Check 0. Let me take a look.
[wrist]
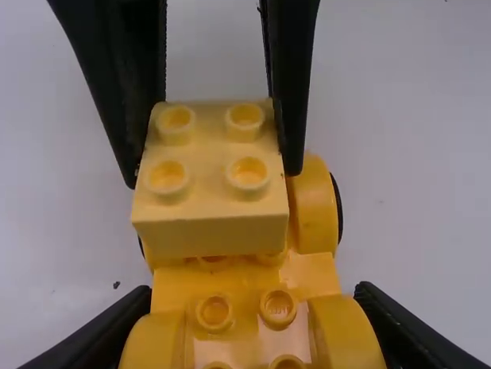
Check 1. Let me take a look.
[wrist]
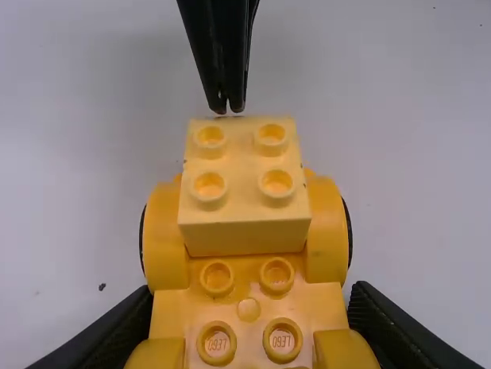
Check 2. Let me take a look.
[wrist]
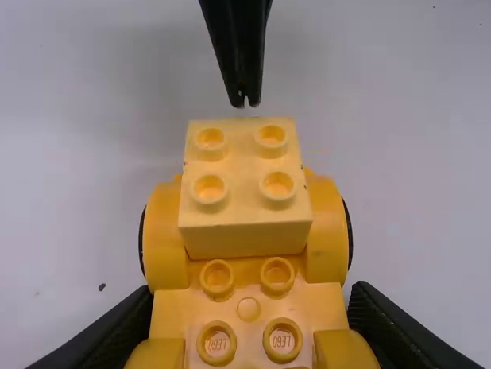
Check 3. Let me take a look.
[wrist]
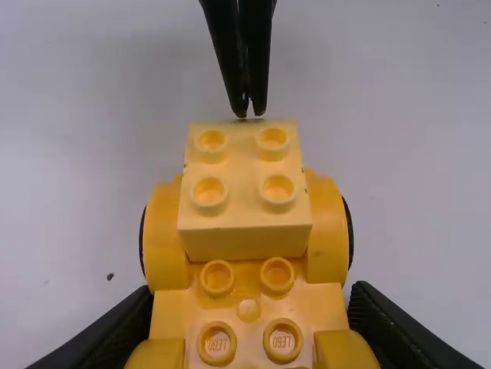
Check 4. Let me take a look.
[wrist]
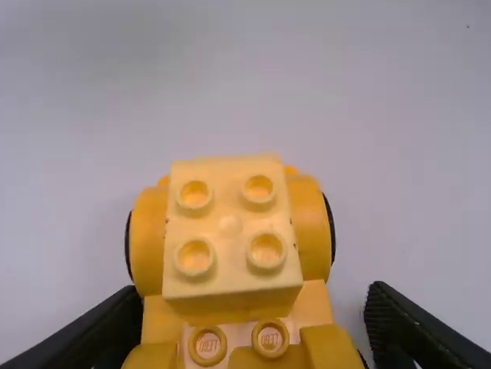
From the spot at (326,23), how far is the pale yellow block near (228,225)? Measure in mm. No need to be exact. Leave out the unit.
176

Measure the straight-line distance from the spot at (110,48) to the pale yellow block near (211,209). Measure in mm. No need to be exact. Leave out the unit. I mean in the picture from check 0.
37

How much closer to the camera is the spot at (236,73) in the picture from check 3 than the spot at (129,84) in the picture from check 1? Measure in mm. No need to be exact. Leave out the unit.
78

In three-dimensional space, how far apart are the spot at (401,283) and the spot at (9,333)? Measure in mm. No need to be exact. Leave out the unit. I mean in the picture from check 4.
131

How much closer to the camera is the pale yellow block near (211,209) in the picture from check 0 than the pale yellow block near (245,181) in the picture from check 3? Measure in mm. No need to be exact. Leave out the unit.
20

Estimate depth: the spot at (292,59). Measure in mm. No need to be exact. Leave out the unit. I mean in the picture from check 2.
173

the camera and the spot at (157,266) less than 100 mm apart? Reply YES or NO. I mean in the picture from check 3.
YES.

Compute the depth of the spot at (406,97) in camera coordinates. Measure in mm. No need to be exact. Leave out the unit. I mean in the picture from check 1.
155

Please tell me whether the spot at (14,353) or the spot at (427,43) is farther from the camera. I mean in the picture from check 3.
spot at (427,43)

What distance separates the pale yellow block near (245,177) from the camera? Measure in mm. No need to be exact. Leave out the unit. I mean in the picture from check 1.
79

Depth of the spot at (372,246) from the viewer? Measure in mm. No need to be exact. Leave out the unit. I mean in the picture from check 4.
114

